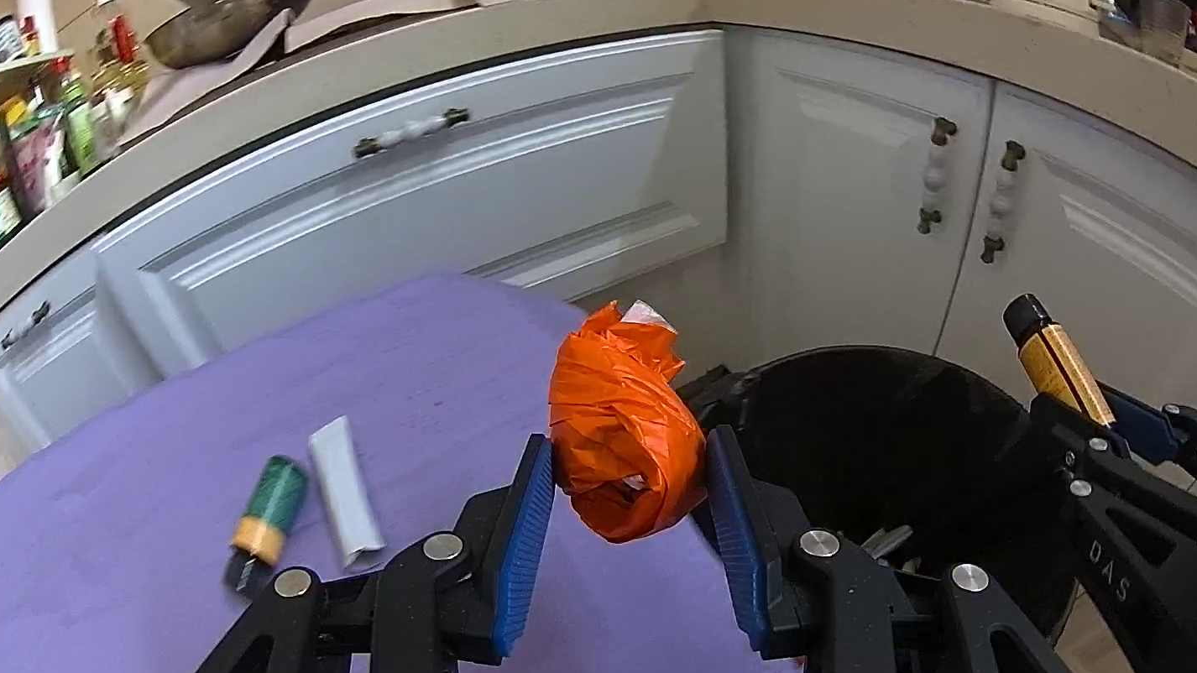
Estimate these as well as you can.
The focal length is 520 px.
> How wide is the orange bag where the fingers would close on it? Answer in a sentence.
The orange bag is roughly 3.1 cm across.
